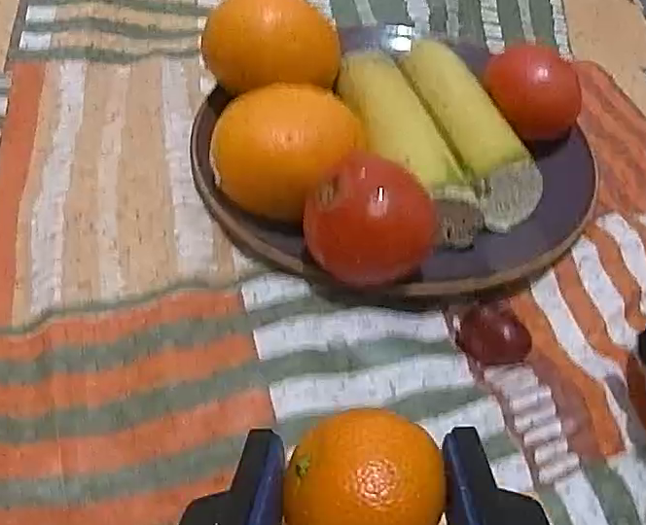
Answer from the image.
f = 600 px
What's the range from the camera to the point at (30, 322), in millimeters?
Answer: 211 millimeters
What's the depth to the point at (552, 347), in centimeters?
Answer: 21.8 centimeters
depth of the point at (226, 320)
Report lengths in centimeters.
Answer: 21.3 centimeters
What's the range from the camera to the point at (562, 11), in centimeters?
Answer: 44.5 centimeters
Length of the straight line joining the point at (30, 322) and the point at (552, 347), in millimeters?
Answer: 202 millimeters
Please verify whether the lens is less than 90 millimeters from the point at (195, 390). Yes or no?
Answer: no
